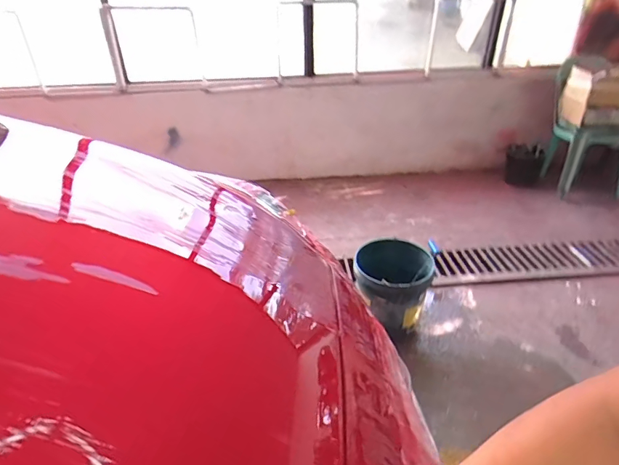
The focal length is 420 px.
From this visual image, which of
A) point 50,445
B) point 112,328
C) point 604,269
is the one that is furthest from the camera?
point 604,269

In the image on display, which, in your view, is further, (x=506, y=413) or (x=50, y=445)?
(x=506, y=413)

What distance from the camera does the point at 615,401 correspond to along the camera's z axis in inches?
13.79

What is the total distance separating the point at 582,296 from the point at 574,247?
19.26 inches

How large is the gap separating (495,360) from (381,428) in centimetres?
128.0

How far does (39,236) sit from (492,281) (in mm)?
1963

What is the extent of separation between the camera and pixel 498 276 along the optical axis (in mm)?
2125

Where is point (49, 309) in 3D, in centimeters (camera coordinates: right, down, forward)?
(-36.5, 10.8, 59.3)

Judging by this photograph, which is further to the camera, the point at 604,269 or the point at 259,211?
the point at 604,269

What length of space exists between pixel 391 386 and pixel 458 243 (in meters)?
1.787

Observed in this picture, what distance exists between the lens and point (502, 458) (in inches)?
15.44

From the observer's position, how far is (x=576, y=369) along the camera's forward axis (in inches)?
66.02

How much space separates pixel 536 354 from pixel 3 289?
1839 mm

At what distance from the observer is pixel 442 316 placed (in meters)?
1.885

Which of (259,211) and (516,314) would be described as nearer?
(259,211)

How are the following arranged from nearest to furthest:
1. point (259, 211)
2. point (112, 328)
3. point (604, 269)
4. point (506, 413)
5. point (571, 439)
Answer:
point (571, 439) < point (112, 328) < point (259, 211) < point (506, 413) < point (604, 269)

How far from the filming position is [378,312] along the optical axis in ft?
5.491

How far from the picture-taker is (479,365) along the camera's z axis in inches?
67.46

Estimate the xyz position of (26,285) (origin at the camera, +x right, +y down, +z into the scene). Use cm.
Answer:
(-41.4, 7.7, 61.9)

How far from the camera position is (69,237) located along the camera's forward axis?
0.719m

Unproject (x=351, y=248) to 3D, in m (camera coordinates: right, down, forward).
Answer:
(0.238, 0.093, 2.414)

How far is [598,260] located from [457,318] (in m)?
0.970

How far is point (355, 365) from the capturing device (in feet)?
2.372
